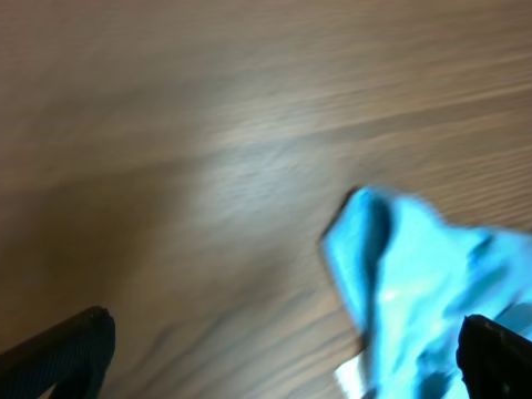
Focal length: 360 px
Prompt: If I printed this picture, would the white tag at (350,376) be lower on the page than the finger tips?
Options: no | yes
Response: yes

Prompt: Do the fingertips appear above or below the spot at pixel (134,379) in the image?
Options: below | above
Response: above

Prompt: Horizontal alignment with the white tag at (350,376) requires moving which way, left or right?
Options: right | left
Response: right

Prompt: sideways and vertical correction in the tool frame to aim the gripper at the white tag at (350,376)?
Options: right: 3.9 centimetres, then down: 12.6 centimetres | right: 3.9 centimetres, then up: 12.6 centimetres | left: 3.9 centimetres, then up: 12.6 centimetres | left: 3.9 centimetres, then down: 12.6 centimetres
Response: right: 3.9 centimetres, then down: 12.6 centimetres

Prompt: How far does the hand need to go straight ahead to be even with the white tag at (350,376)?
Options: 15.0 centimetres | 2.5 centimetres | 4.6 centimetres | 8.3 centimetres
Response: 8.3 centimetres

